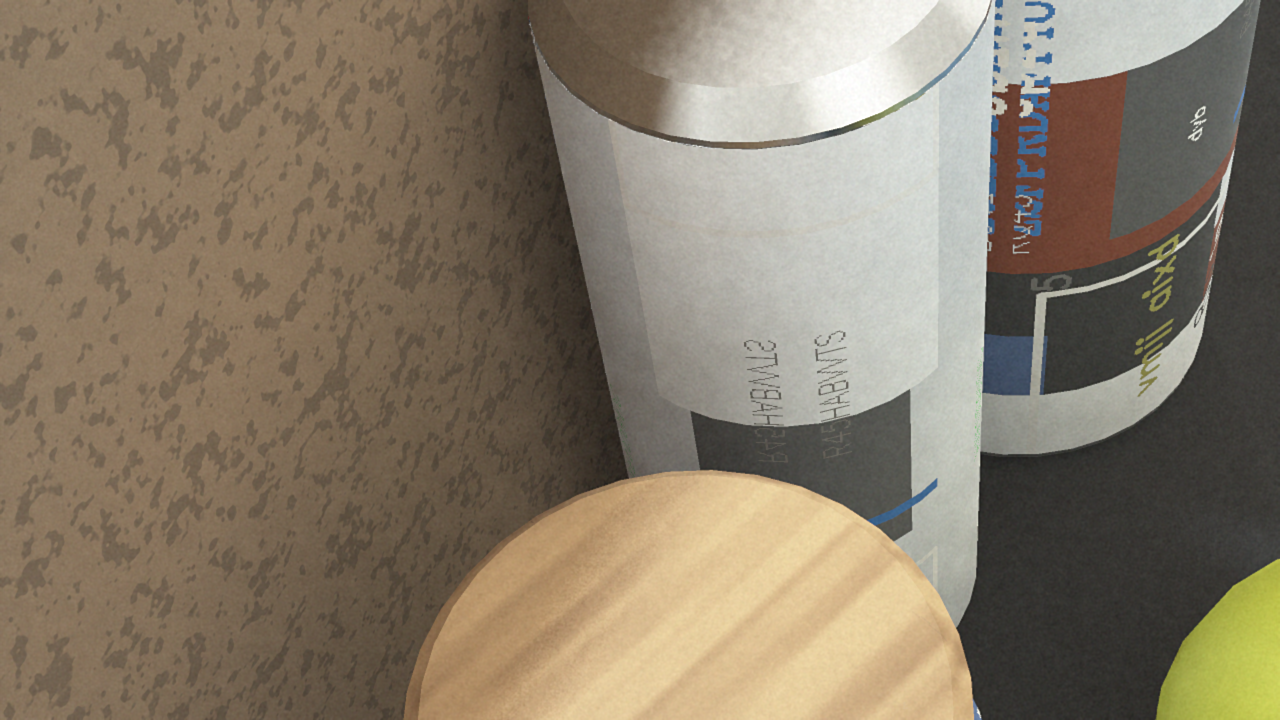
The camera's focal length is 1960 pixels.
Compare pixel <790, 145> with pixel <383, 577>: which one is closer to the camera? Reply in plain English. Going with pixel <790, 145>.
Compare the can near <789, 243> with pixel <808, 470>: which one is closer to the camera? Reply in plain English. Going with the can near <789, 243>.
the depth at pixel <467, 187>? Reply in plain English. Around 24.1 cm.
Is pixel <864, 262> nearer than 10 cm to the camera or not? no
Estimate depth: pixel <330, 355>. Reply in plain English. The camera is 22.3 cm from pixel <330, 355>.
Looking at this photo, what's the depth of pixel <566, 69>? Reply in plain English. About 21.4 cm from the camera.
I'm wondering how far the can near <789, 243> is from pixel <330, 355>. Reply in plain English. Just about 5.4 cm.
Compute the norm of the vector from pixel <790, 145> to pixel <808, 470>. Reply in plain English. About 6.1 cm, straight-line.
